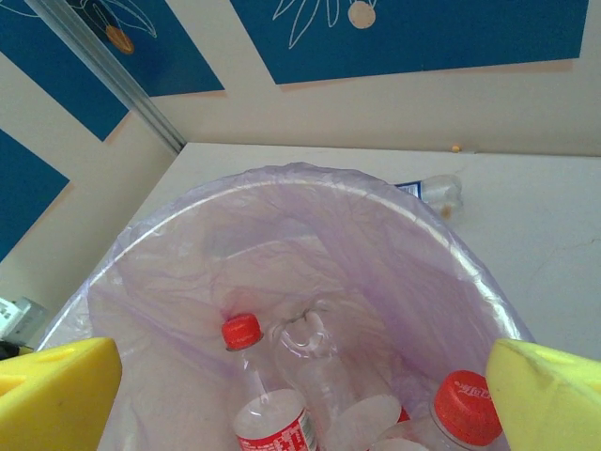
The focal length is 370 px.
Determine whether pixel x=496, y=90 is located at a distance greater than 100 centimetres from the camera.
Nope.
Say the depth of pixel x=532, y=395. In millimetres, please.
Around 77 millimetres.
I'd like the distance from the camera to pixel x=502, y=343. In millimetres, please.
Around 88 millimetres.
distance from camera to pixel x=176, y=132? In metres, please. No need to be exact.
Around 0.92 metres.
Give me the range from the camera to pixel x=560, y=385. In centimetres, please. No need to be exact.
Around 7 centimetres.
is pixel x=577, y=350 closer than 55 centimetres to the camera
Yep.
